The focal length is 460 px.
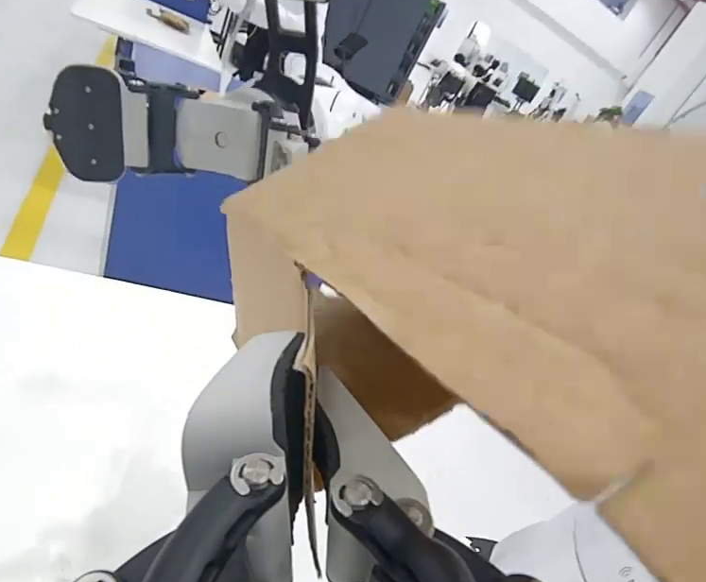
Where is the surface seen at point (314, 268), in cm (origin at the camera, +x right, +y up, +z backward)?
(-1.0, 0.5, -11.5)

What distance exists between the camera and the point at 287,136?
28.2 centimetres

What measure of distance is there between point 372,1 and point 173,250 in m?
4.395

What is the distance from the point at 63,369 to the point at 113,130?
0.331m

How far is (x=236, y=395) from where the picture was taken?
9.7cm

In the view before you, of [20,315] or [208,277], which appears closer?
[20,315]

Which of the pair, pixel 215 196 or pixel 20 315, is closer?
pixel 20 315

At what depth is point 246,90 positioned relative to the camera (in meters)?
0.310

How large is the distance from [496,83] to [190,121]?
691.9cm

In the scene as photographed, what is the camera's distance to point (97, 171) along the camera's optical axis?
0.256 metres

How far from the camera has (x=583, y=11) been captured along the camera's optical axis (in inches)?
259.11

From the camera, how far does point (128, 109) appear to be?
9.96 inches

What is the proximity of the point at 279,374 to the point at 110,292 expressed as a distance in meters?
0.580

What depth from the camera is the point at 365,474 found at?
0.087 meters

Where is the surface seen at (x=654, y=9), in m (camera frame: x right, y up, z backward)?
(3.880, 3.616, -6.577)

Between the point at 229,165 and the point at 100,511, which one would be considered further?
the point at 100,511

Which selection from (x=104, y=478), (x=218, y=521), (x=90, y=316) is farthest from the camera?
(x=90, y=316)

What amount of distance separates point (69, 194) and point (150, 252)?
41.44 inches

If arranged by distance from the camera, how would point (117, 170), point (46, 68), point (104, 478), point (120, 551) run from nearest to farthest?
point (117, 170) → point (120, 551) → point (104, 478) → point (46, 68)

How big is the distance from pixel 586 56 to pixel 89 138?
782.7cm

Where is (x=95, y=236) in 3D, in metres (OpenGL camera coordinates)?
(-1.027, 0.227, -1.770)

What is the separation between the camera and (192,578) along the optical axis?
2.42 inches

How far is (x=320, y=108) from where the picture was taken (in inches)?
14.46
